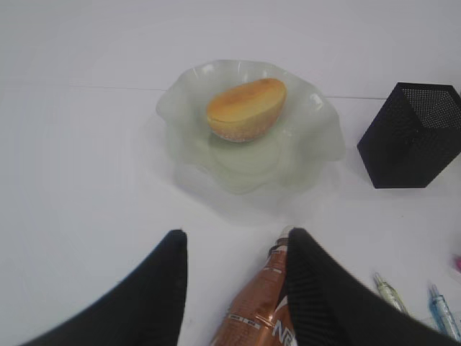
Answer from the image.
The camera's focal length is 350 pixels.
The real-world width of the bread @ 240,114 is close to 2.5 in.
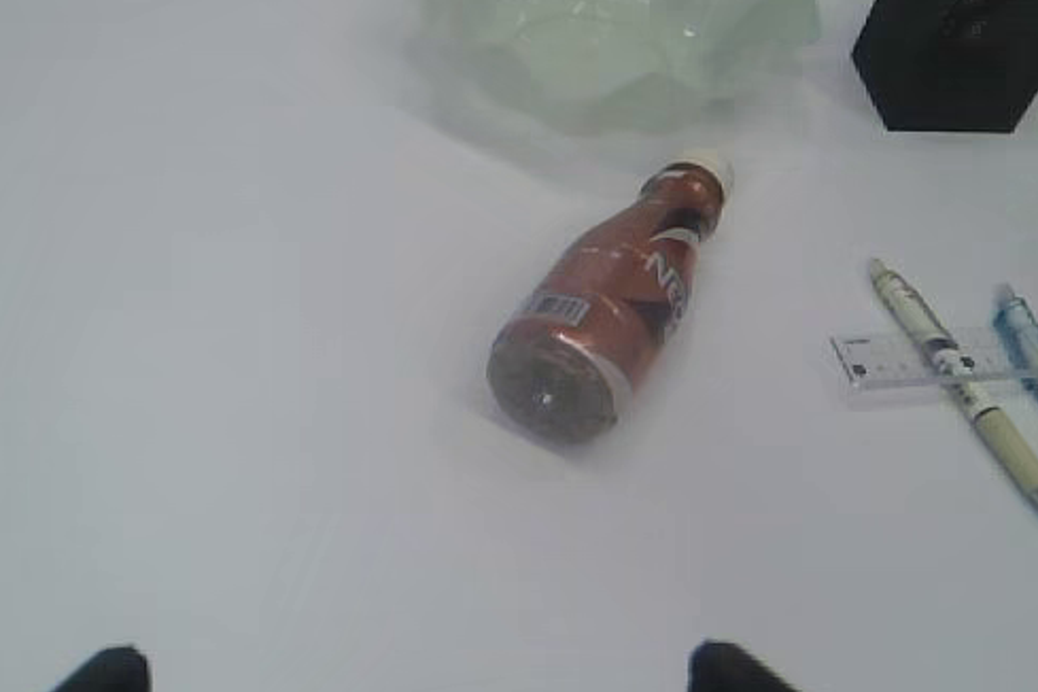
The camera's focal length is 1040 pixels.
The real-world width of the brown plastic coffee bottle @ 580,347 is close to 2.1 in.
